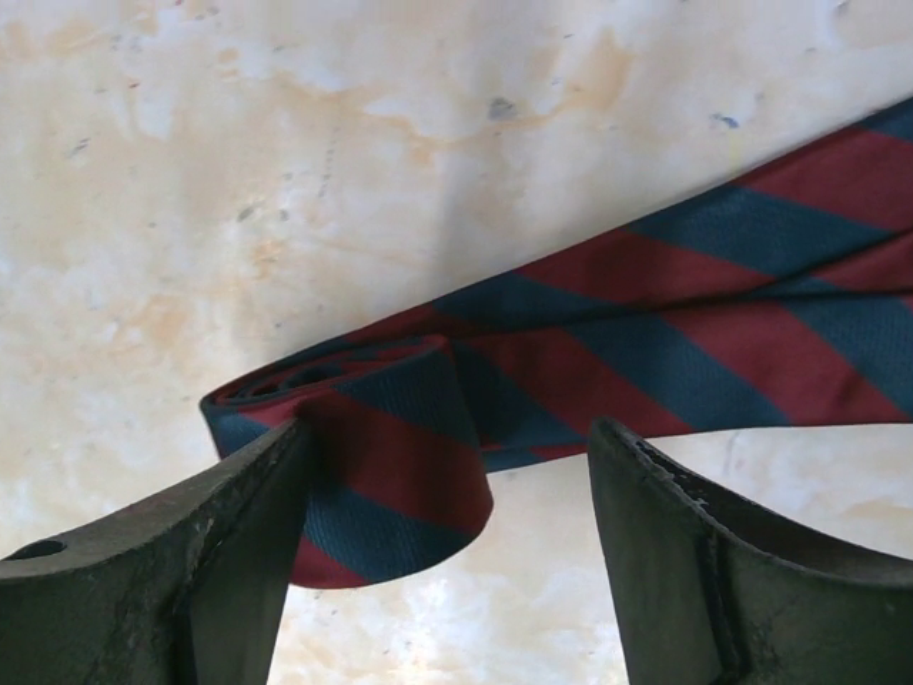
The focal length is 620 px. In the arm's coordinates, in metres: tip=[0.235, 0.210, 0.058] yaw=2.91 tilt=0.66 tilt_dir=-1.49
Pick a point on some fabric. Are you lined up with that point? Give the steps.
Fabric: pixel (842, 293)
Where the gripper would land if lowered straight down: (453, 427)
Error right in the image ≈ 0.094 m
Error up in the image ≈ 0.032 m
Image right, in the arm's axes = (cos(yaw), sin(yaw)) = (cos(2.91), sin(2.91)) = (-0.973, 0.230)
Image up, in the arm's axes = (-sin(yaw), cos(yaw)) = (-0.230, -0.973)
Move = error right * image right + error up * image up = 0.094 * (-0.973, 0.230) + 0.032 * (-0.230, -0.973) = (-0.099, -0.010) m
Target = tip + move = (0.235, 0.210) + (-0.099, -0.010) = (0.136, 0.200) m
Length of the move = sqrt((-0.099)^2 + (-0.010)^2) = 0.100 m
Lined up (within 0.02 m)? 0.100 >= 0.02, so no
